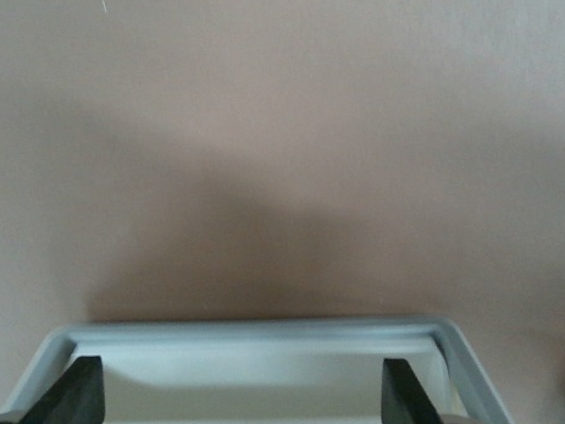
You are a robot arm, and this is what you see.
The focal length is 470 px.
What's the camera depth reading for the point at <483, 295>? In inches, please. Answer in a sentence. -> In camera coordinates, the point at <483, 295> has a depth of 13.1 inches.
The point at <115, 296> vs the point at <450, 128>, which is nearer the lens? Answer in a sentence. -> Measured from the camera, the closer of the point at <115, 296> and the point at <450, 128> is the point at <450, 128>.
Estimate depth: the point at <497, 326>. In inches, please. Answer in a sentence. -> Measured from the camera, the point at <497, 326> is 13.5 inches away.
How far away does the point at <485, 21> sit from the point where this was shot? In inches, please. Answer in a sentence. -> The distance between the lens and the point at <485, 21> is 10.0 inches.
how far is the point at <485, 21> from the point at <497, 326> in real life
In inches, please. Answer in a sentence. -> The point at <497, 326> and the point at <485, 21> sit about 8.3 inches from each other.
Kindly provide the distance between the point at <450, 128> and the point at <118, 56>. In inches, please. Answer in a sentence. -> The segment joining the point at <450, 128> and the point at <118, 56> has a length of 7.7 inches.
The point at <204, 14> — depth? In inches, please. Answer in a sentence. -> Relative to the camera, the point at <204, 14> sits at a depth of 9.9 inches.
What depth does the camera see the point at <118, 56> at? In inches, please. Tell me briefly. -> The depth at the point at <118, 56> is 10.3 inches.
